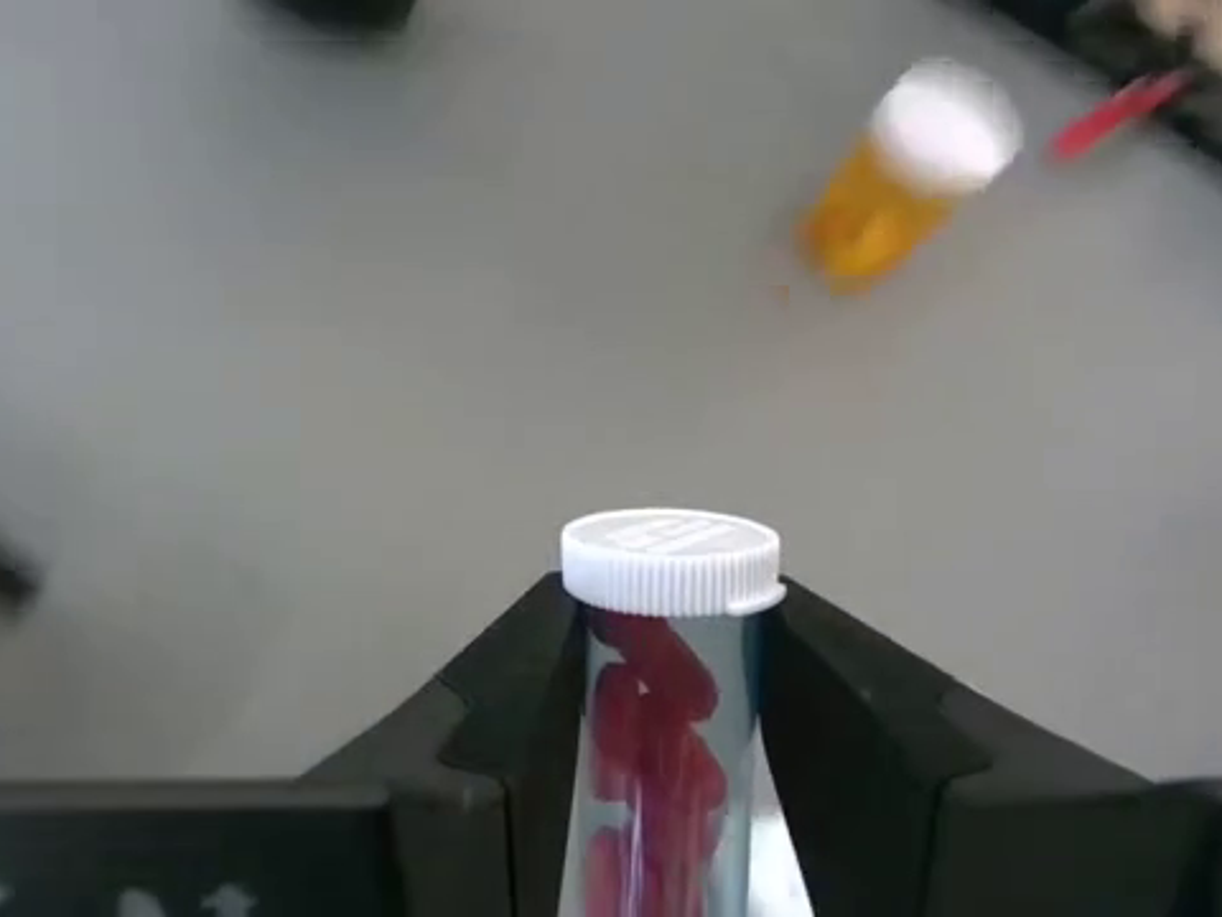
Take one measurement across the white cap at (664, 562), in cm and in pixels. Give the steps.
Real span: about 2.6 cm
Endpoints: (561, 562), (780, 562)
Span in pixels = 780 - 561 = 219 px
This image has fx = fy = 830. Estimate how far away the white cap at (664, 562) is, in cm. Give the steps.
Distance from the camera = focal length * real span / span in pixels = 830 * 2.6 / 219 = 9.9 cm
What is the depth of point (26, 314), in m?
0.24
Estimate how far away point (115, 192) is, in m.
0.27
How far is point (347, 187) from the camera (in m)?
0.29
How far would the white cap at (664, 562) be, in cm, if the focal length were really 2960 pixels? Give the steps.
Distance from the camera = focal length * real span / span in pixels = 2960 * 2.6 / 219 = 35.1 cm
